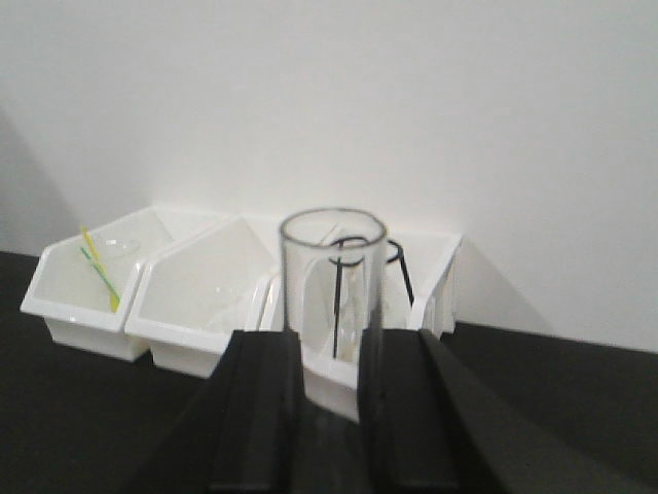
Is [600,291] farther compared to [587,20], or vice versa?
[600,291]

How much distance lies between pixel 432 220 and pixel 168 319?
0.329m

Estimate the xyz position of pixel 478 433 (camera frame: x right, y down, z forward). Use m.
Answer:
(0.021, 0.029, 0.075)

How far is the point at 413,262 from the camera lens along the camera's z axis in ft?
2.035

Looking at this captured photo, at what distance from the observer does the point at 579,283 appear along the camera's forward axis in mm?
573

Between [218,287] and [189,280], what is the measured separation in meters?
0.056

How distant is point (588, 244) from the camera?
0.557 m

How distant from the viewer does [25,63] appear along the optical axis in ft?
2.633

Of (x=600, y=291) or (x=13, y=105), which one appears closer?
(x=600, y=291)

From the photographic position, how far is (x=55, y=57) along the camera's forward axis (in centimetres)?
77.5

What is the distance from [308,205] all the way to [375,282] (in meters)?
0.572

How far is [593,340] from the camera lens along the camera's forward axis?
584 mm

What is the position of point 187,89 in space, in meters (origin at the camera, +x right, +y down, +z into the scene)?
(-0.195, -0.196, 0.699)

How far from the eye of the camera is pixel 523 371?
0.540 metres

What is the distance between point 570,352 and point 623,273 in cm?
10.3

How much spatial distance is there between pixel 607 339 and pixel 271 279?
0.381 m

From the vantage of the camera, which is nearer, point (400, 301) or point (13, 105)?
point (400, 301)

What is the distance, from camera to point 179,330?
0.519 meters

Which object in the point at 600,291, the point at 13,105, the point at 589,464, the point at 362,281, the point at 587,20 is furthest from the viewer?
the point at 13,105

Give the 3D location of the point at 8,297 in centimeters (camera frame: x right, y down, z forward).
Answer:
(-50.2, 10.2, 80.1)

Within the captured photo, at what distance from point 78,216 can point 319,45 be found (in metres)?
0.521

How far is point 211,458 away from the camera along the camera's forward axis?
0.074 metres

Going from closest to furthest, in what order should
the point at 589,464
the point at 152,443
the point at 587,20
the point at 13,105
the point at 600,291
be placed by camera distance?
the point at 589,464
the point at 152,443
the point at 587,20
the point at 600,291
the point at 13,105
